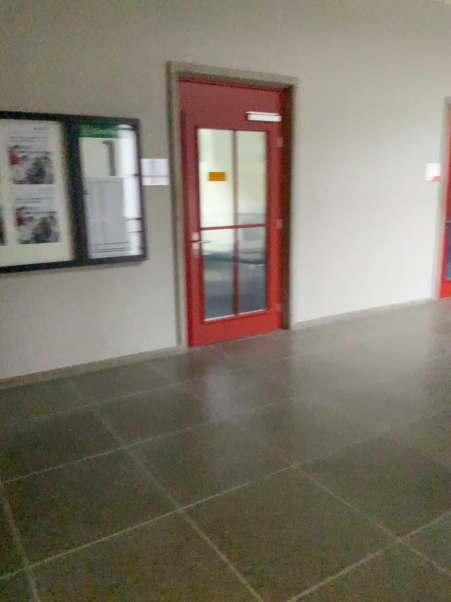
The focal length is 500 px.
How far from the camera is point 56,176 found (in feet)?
12.3

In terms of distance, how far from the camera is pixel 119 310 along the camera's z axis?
13.8ft

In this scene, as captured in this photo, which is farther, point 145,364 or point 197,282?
point 197,282

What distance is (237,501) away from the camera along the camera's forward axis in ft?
7.73

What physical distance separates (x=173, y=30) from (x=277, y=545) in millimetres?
3780

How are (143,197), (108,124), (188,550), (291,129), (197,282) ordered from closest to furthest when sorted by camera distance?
(188,550) < (108,124) < (143,197) < (197,282) < (291,129)

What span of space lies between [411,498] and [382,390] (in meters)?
1.30

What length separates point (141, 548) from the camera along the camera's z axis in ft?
6.76

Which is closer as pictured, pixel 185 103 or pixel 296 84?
pixel 185 103

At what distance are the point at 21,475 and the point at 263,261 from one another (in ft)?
9.89

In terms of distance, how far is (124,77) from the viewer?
388cm

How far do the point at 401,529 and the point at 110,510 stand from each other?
4.25ft

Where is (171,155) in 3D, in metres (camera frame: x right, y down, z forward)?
(-0.45, -1.17, 4.19)

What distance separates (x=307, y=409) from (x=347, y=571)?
1445 millimetres

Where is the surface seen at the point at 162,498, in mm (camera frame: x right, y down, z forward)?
(-298, 974, 2383)

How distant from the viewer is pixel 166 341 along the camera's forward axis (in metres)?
4.46

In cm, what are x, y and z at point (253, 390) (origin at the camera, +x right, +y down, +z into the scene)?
(21, 70, 365)

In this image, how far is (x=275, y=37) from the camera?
4.50 metres

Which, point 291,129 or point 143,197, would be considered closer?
point 143,197

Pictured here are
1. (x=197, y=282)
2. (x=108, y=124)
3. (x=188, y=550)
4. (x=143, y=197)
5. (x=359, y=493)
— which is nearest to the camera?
(x=188, y=550)

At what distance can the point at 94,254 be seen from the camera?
400 cm

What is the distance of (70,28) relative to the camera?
3.62 meters

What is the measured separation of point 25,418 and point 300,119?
360cm
